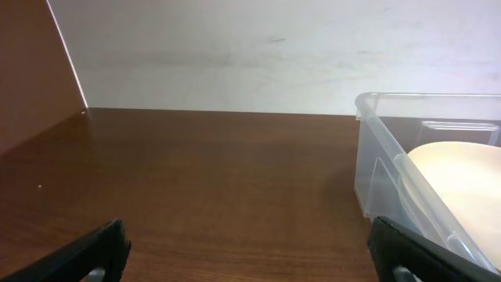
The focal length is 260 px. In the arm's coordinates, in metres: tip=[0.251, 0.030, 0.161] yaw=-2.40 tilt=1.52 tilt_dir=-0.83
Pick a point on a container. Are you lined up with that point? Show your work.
Container: at (409, 120)
Spot straight below the gripper: below the image
Error right in the image ~ 0.212 m
Error up in the image ~ 0.244 m
Image right, in the arm's axes = (cos(yaw), sin(yaw)) = (cos(-2.40), sin(-2.40)) = (-0.737, -0.675)
Image up, in the arm's axes = (-sin(yaw), cos(yaw)) = (0.675, -0.737)
Move = error right * image right + error up * image up = 0.212 * (-0.737, -0.675) + 0.244 * (0.675, -0.737) = (0.008, -0.323) m
New position = tip + move = (0.251, 0.030) + (0.008, -0.323) = (0.259, -0.293) m
Length of the move = sqrt(0.008**2 + (-0.323)**2) = 0.323 m
Lined up (within 0.02 m)? 0.323 >= 0.02, so no
